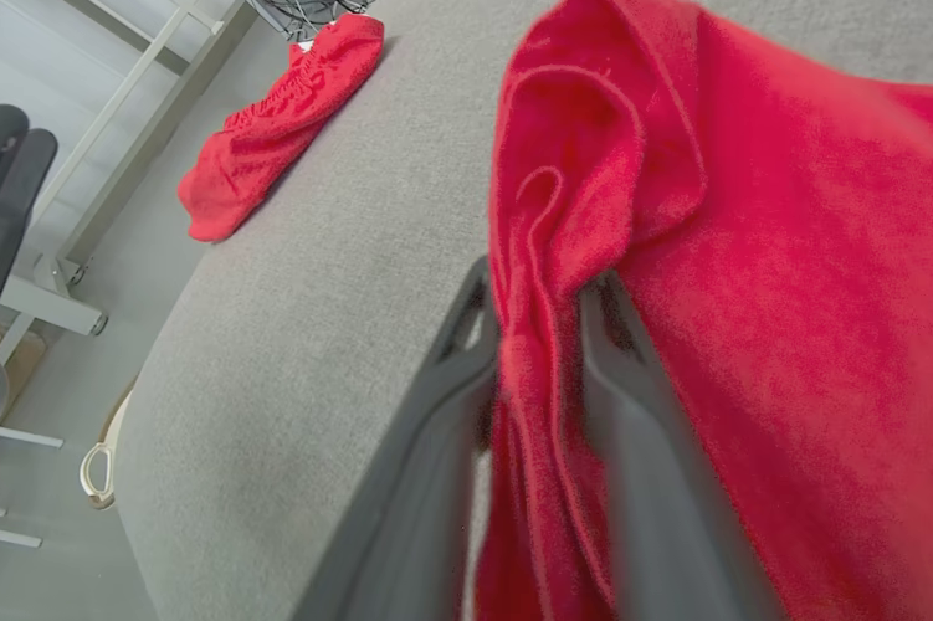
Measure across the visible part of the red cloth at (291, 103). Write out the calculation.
True span ≈ 20.2 cm
Edge pixels: (191, 221), (366, 16)
Apparent span = √((366 - 191)² + (221 - 16)²) = 270 px
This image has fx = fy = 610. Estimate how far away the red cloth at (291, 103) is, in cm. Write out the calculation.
Depth = focal length × true span / apparent span = 610 × 20.2 / 270 = 45.6 cm
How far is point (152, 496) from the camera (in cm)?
33.3
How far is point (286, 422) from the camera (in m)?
0.270
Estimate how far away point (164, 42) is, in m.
3.239
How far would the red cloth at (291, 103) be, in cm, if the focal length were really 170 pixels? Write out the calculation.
Depth = focal length × true span / apparent span = 170 × 20.2 / 270 = 12.7 cm
